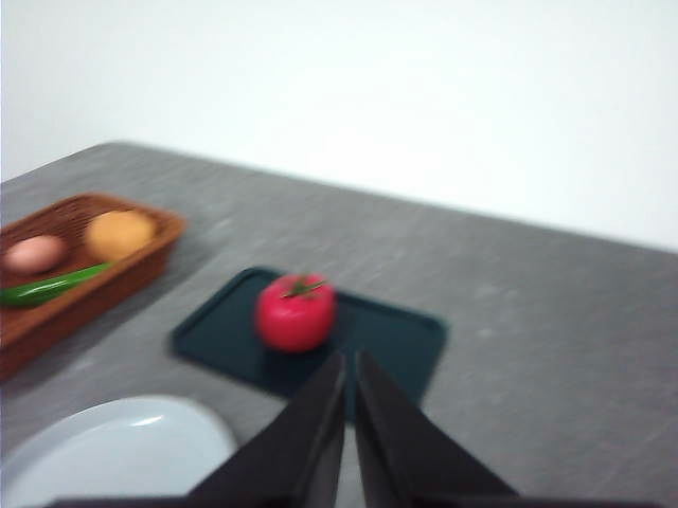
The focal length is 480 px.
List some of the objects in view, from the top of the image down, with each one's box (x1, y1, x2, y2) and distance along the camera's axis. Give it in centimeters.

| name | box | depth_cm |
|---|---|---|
| brown tray | [0, 194, 185, 382] | 44.8 |
| green chili pepper | [0, 264, 110, 307] | 51.7 |
| dark green tray | [173, 268, 446, 421] | 51.0 |
| red tomato | [255, 273, 335, 352] | 44.8 |
| white plate | [2, 396, 236, 508] | 39.7 |

